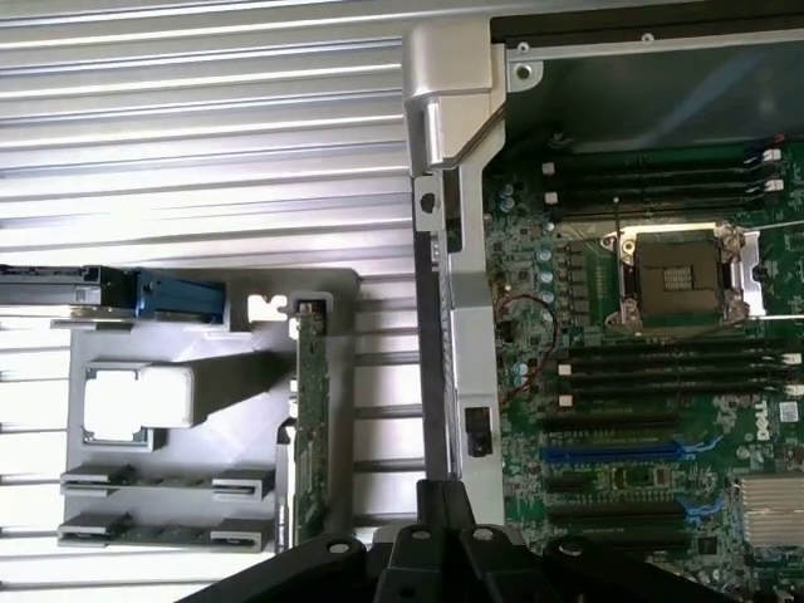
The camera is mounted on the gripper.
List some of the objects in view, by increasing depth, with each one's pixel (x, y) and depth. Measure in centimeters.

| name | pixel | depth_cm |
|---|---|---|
| blue black plastic part | [156, 293] | 25.2 |
| green circuit board card | [312, 440] | 31.2 |
| green circuit board card | [650, 304] | 34.1 |

